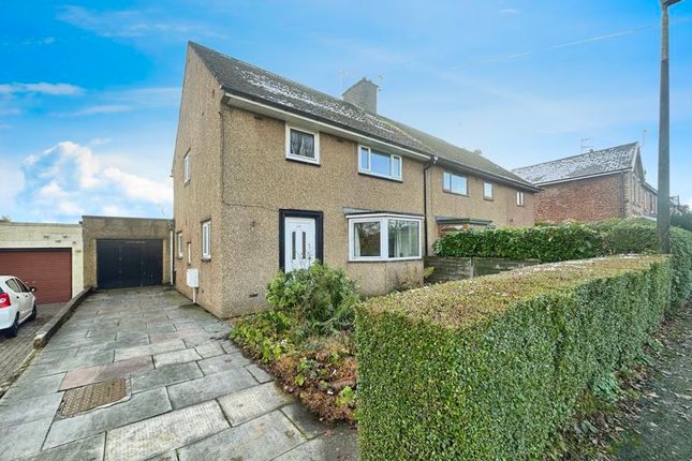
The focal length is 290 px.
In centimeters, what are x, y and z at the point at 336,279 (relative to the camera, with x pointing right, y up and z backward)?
(-20, -101, -596)

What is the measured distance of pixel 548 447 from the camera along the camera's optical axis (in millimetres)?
2395

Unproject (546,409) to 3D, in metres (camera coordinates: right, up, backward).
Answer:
(1.63, -1.45, -2.34)

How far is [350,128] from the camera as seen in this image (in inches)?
364

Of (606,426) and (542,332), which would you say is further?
(606,426)

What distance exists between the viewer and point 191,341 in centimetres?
568

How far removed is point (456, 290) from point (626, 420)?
8.10 feet

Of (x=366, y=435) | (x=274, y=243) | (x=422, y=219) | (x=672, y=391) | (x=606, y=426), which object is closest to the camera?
(x=366, y=435)

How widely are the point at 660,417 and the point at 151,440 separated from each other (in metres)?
5.30

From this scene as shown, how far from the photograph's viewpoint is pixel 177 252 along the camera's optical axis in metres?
13.5

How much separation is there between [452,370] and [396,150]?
10.4m

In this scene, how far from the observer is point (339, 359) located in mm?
4145

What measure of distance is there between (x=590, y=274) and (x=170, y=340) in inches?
280

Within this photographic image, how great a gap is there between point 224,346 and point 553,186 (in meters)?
25.8

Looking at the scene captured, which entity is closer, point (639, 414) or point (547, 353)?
point (547, 353)

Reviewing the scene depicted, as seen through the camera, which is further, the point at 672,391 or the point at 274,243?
the point at 274,243

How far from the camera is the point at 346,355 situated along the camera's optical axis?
4.30 metres

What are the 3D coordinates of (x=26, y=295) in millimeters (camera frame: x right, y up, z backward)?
(-9313, -1891, -8375)

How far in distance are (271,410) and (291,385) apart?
0.50m

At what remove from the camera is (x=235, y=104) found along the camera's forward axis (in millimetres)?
7488

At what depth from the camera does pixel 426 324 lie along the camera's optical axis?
172 centimetres

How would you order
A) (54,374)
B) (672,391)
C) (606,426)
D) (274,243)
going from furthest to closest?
(274,243) > (54,374) > (672,391) > (606,426)

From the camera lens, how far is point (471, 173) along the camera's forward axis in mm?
14531
